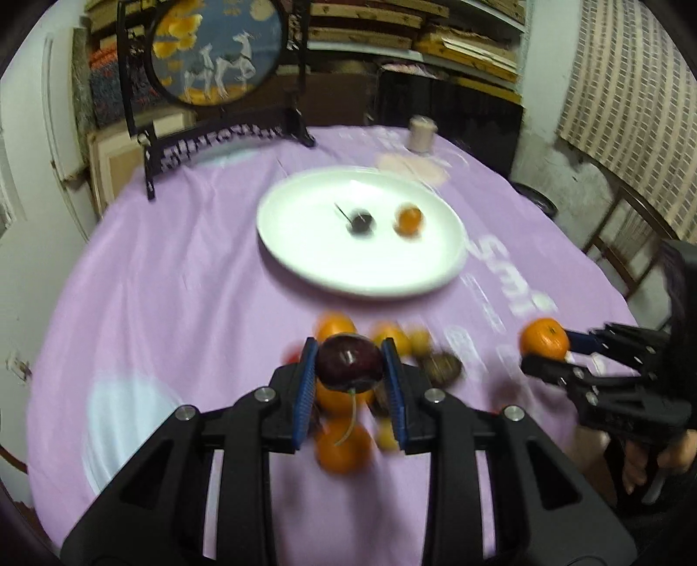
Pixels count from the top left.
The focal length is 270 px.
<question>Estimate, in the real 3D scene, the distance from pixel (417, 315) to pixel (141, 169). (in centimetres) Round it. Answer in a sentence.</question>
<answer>A string stretched from pixel (417, 315) to pixel (141, 169) would measure 72 cm.</answer>
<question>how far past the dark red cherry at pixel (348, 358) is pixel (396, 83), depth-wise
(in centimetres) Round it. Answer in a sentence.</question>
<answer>The difference in camera distance, pixel (396, 83) minus the dark red cherry at pixel (348, 358), is 91 cm.</answer>
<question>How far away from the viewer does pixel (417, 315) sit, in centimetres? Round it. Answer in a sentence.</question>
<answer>From the viewpoint of this photo, pixel (417, 315) is 26 cm away.</answer>
